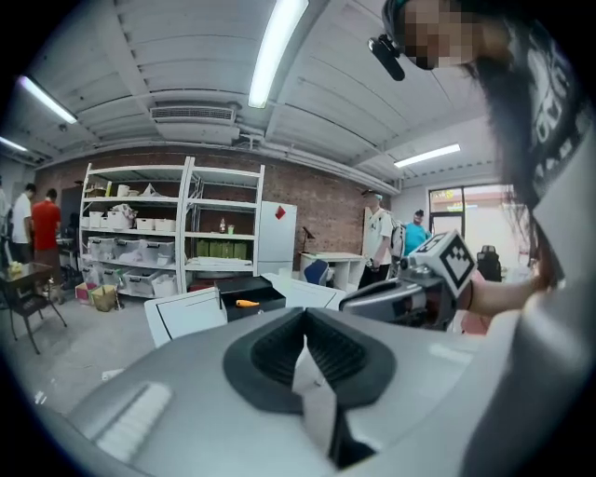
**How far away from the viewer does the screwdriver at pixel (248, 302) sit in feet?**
1.7

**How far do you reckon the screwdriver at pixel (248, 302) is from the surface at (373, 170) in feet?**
12.9

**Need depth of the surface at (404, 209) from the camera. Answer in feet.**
11.7

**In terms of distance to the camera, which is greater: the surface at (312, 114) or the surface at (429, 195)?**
surface at (429, 195)

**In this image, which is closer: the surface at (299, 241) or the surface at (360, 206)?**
surface at (299, 241)

